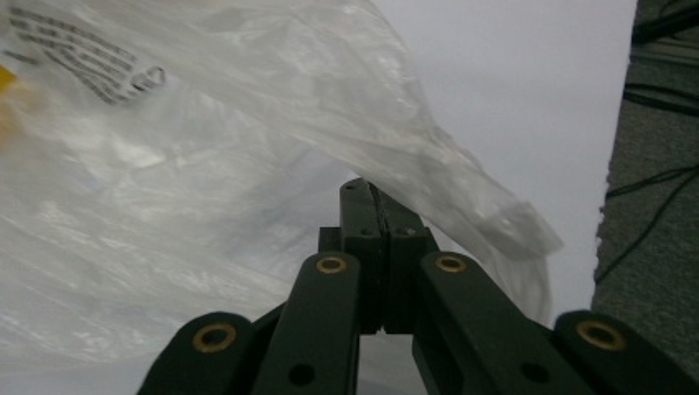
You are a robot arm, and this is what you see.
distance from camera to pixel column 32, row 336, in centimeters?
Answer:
12.4 centimeters.
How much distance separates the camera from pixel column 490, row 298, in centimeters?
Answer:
Looks like 6.3 centimeters.
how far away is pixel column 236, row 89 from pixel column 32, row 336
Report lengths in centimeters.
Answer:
I'd say 12.2 centimeters.
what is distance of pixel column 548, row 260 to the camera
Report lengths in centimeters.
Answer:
That's 12.2 centimeters.
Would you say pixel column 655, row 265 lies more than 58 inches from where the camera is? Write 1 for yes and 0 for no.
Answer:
0
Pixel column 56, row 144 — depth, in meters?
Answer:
It's roughly 0.164 meters from the lens.
